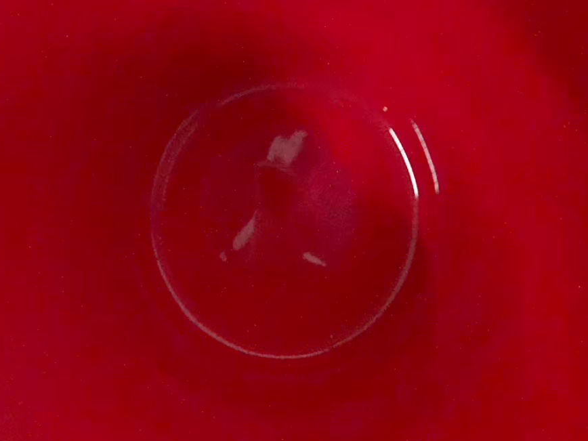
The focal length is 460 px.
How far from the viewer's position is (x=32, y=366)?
6.1 centimetres

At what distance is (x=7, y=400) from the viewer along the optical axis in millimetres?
54

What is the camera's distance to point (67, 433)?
61 millimetres

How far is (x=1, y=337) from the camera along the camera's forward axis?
0.058 m

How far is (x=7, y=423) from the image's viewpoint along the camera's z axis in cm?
5.3

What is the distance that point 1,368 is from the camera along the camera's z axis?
56 mm
